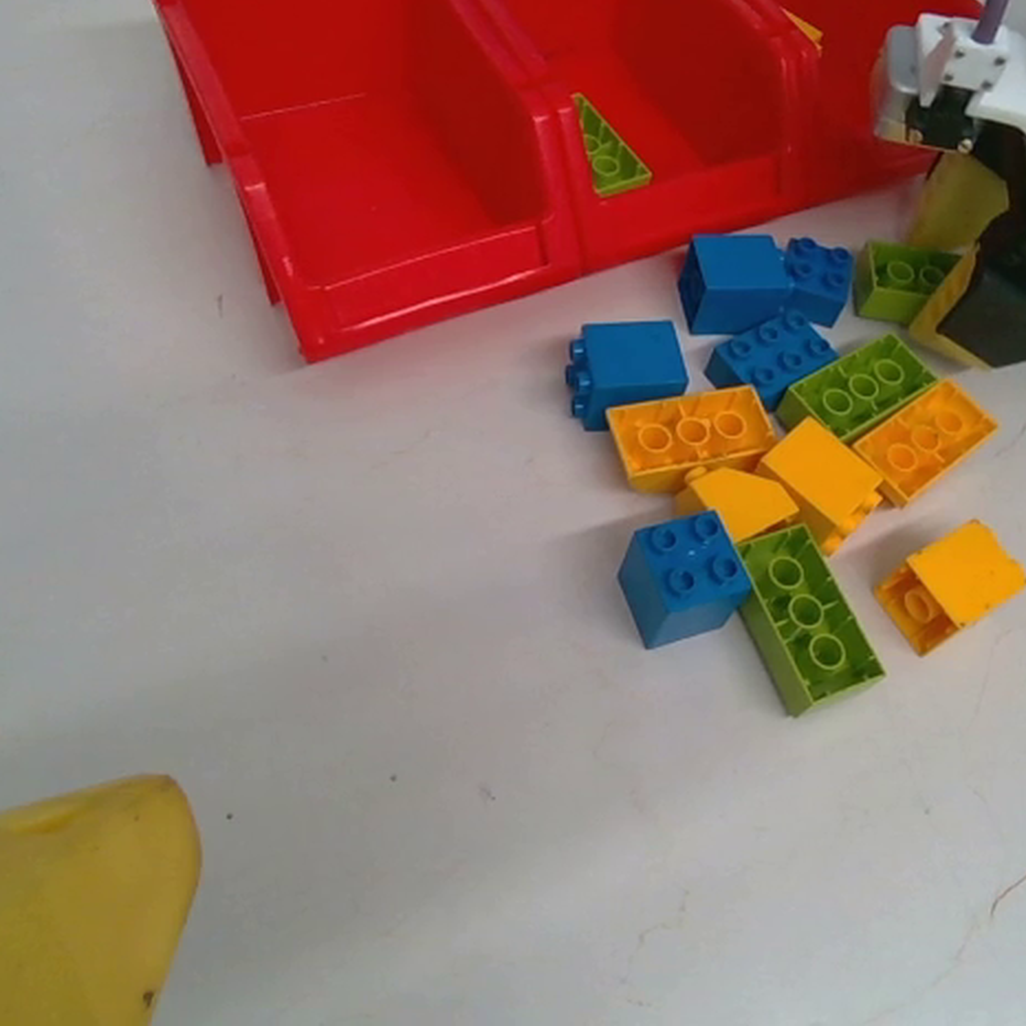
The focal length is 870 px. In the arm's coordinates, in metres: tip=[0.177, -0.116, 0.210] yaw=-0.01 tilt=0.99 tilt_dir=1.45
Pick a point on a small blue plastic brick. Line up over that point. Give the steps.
Small blue plastic brick: at (685, 584)
Spot straight below the gripper: (516, 940)
Gap right in the image ≈ 0.048 m
Gap up in the image ≈ 0.104 m
Image right, in the arm's axes = (cos(yaw), sin(yaw)) = (cos(-0.01), sin(-0.01)) = (1.000, -0.010)
Image up, in the arm's axes = (-sin(yaw), cos(yaw)) = (0.010, 1.000)
Move = gap right · image right + gap up · image up = 0.048 · (1.000, -0.010) + 0.104 · (0.010, 1.000) = (0.049, 0.104) m
New position = tip + move = (0.177, -0.116) + (0.049, 0.104) = (0.226, -0.012) m
Length of the move = √(0.049² + 0.104²) = 0.115 m
Lined up already (within 0.02 m)? 0.115 ≥ 0.02, so no
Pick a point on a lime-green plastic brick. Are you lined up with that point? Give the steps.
Lime-green plastic brick: at (813, 646)
Spot straight below the gripper: (516, 940)
Gap right in the image ≈ 0.098 m
Gap up in the image ≈ 0.093 m
Image right, in the arm's axes = (cos(yaw), sin(yaw)) = (cos(-0.01), sin(-0.01)) = (1.000, -0.010)
Image up, in the arm's axes = (-sin(yaw), cos(yaw)) = (0.010, 1.000)
Move = gap right · image right + gap up · image up = 0.098 · (1.000, -0.010) + 0.093 · (0.010, 1.000) = (0.099, 0.092) m
New position = tip + move = (0.177, -0.116) + (0.099, 0.092) = (0.276, -0.024) m
Length of the move = √(0.099² + 0.092²) = 0.135 m
Lined up (within 0.02 m)? 0.135 ≥ 0.02, so no
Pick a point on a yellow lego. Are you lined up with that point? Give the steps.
Yellow lego: at (965, 575)
Spot straight below the gripper: (516, 940)
Gap right in the image ≈ 0.156 m
Gap up in the image ≈ 0.119 m
Image right, in the arm's axes = (cos(yaw), sin(yaw)) = (cos(-0.01), sin(-0.01)) = (1.000, -0.010)
Image up, in the arm's axes = (-sin(yaw), cos(yaw)) = (0.010, 1.000)
Move = gap right · image right + gap up · image up = 0.156 · (1.000, -0.010) + 0.119 · (0.010, 1.000) = (0.157, 0.117) m
New position = tip + move = (0.177, -0.116) + (0.157, 0.117) = (0.334, 0.001) m
Length of the move = √(0.157² + 0.117²) = 0.196 m
Lined up (within 0.02 m)? 0.196 ≥ 0.02, so no
